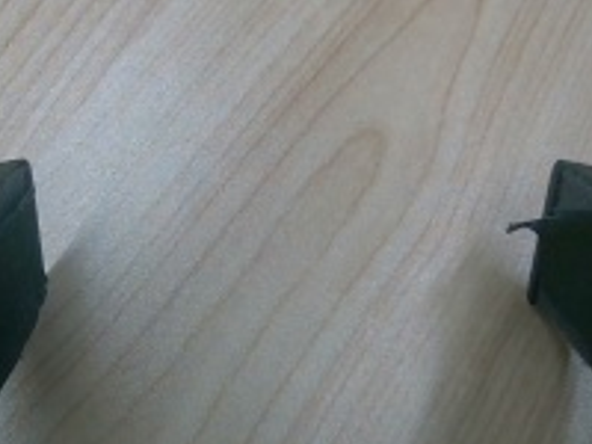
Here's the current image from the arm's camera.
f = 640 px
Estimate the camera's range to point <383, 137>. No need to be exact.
12 cm

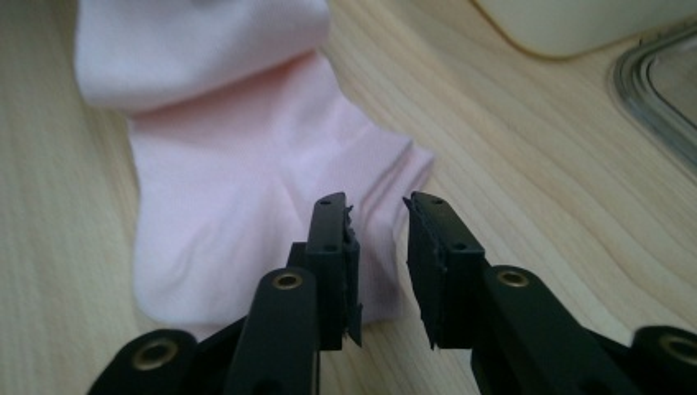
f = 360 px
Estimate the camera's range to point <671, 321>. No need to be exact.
12 cm

